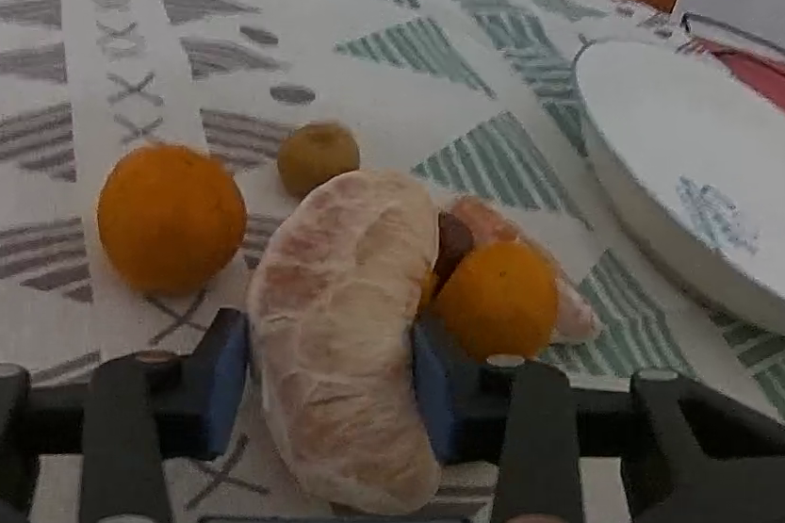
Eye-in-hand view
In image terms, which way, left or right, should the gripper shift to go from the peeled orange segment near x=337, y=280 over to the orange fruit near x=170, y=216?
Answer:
left
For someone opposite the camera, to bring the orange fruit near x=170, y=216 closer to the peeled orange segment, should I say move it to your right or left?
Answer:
left
